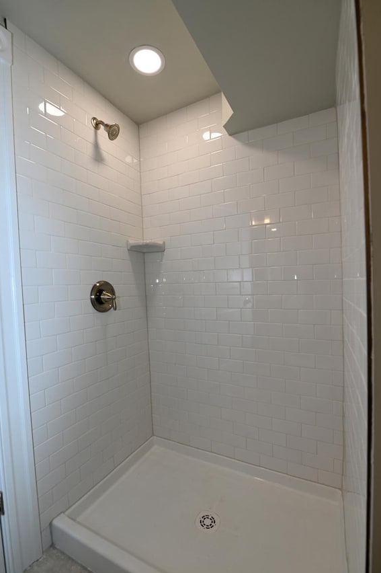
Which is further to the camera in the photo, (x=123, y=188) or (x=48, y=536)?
(x=123, y=188)

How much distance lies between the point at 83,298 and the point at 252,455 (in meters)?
1.49

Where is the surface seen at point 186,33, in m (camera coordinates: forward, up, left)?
(1.26, 1.24, 0.02)

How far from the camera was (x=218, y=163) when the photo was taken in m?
1.69

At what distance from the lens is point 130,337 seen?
5.95ft

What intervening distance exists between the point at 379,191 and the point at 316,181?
3.50 ft

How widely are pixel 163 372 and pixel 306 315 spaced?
1123 millimetres

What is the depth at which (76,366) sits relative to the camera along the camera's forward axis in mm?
1425

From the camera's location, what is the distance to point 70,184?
1.43 m

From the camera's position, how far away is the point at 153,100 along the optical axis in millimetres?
1720

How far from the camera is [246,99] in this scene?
1346 millimetres

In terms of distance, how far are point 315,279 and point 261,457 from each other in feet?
3.93

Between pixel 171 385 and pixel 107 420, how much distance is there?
0.51 metres

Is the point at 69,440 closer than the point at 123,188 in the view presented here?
Yes

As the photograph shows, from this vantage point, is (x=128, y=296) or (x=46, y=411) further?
(x=128, y=296)

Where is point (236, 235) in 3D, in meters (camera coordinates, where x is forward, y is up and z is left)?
(1.64, 0.33, -0.30)

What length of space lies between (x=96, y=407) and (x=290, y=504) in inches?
49.8

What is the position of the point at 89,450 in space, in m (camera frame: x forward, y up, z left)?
(1.48, -0.99, 0.61)

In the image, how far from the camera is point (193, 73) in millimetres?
1514

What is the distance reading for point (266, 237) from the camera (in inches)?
61.5

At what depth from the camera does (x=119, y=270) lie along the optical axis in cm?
175
